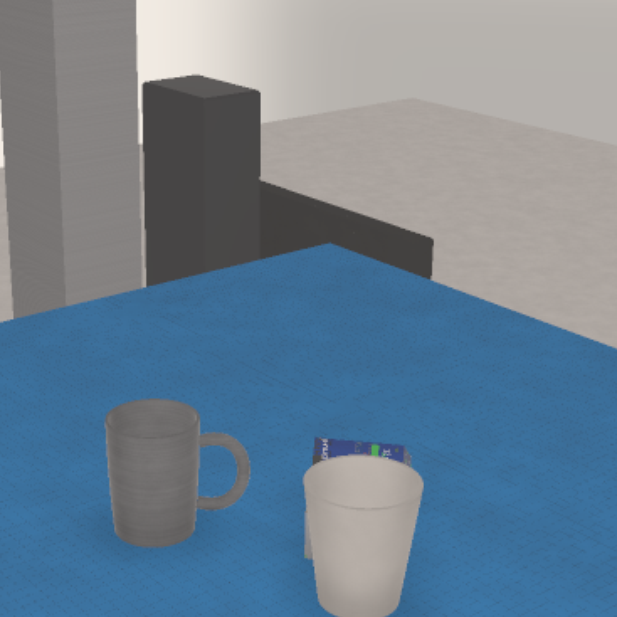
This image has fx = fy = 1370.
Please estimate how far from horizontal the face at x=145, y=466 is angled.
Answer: roughly 88°
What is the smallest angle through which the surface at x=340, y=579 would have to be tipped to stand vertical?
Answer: roughly 8°
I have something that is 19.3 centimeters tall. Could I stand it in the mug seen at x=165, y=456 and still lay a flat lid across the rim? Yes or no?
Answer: no
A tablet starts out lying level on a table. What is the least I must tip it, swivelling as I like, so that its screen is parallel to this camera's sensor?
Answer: roughly 70°
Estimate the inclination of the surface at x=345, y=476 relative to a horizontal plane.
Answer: roughly 82°
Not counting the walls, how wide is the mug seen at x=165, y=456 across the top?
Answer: roughly 6.7 centimeters
